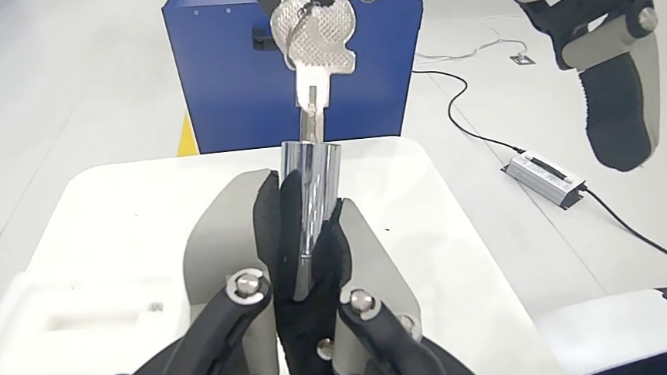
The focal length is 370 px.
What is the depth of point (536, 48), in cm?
243.5
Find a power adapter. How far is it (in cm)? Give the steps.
Pixel: (529, 168)
Edges: (513, 157), (580, 198)
Size in the image = √((580 - 513)² + (198 - 157)²) = 79 px
Actual size ≈ 28.5 cm
Depth = focal length × actual size / size in the image = 370 × 28.5 / 79 = 133.5 cm
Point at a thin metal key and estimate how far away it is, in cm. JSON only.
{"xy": [313, 21], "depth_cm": 11.3}
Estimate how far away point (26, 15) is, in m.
3.155
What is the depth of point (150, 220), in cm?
52.9
